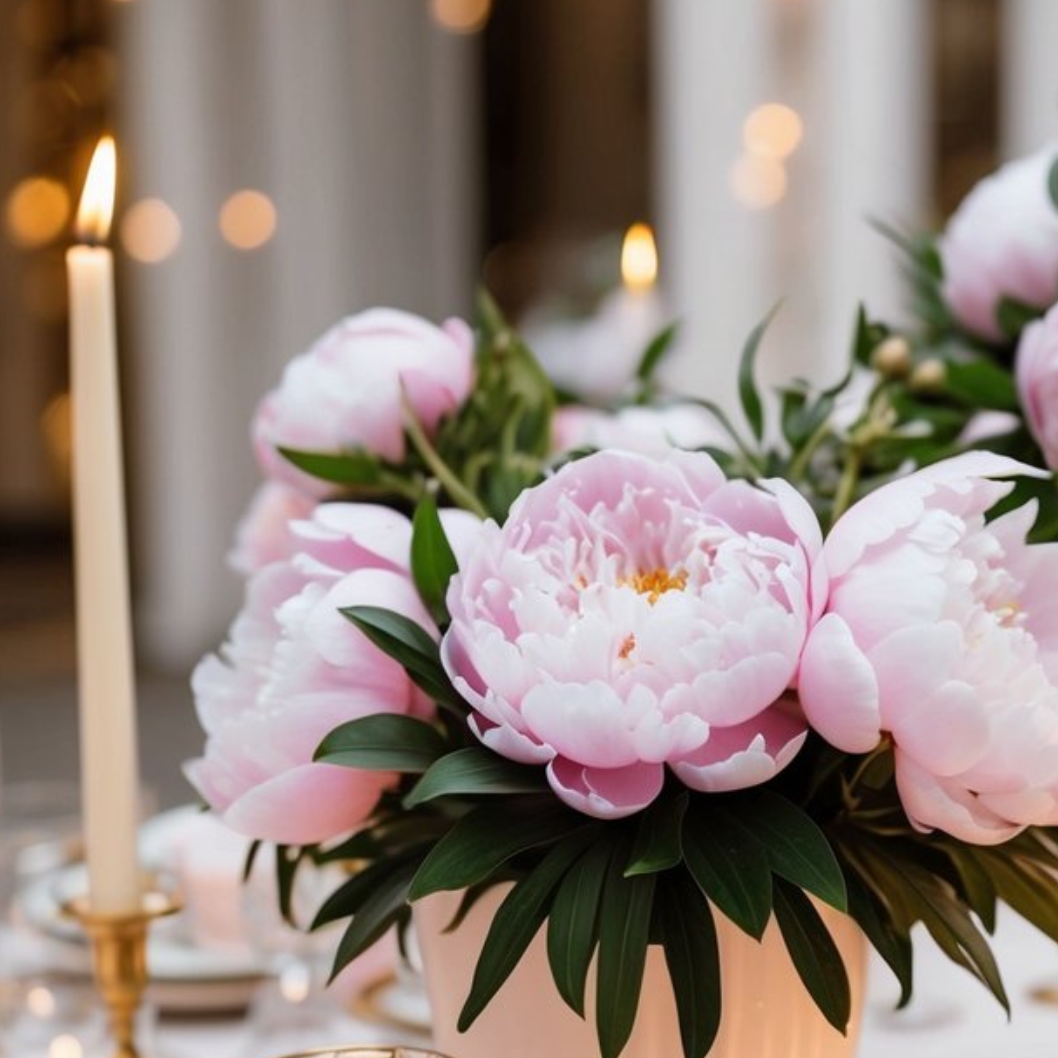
Input: Estimate, in the real 3D scene, the distance from the peony bouquet at pixel column 654, row 670 to the tall taper candle at pixel column 101, row 558. Give it in feet. No need to be exact. Just the number.
Output: 1
Input: Find the depth of point column 954, row 910. Give it in feet. No need to be exact. Just the number.
Output: 5
Input: Need to know if the peony bouquet at pixel column 654, row 670 is further from the camera than the tall taper candle at pixel column 101, row 558. (Y/N)
Output: N
Input: Checking: how far is point column 788, row 1022 from my camera right now in feet? No need to be exact. Just the number.
Output: 5
Input: Could you estimate how far point column 992, row 532 is from the camera in feet? No need to be exact. Just the number.
Output: 5
Input: What's the camera's distance to point column 398, row 598 in feet? No need to be exact. Just the number.
Output: 5
